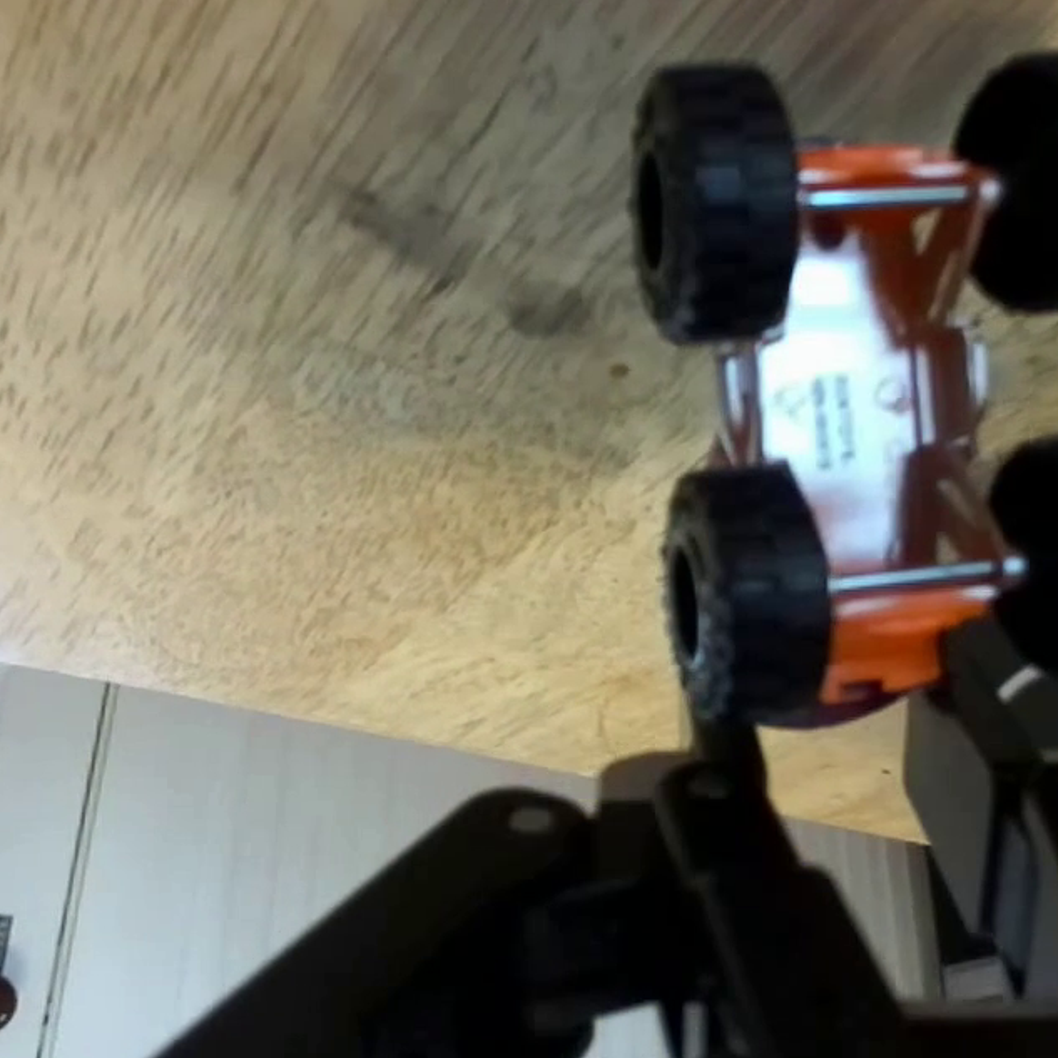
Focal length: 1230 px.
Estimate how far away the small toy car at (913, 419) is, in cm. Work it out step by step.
True size ≈ 5.9 cm
Endpoints: (903, 145), (923, 685)
Size in pixels = √((923 - 903)² + (685 - 145)²) = 540 px
Distance = focal length · true size / size in pixels = 1230 · 5.9 / 540 = 13.4 cm
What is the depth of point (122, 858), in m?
1.210
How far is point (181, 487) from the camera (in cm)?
23.7
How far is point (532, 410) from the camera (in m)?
0.216
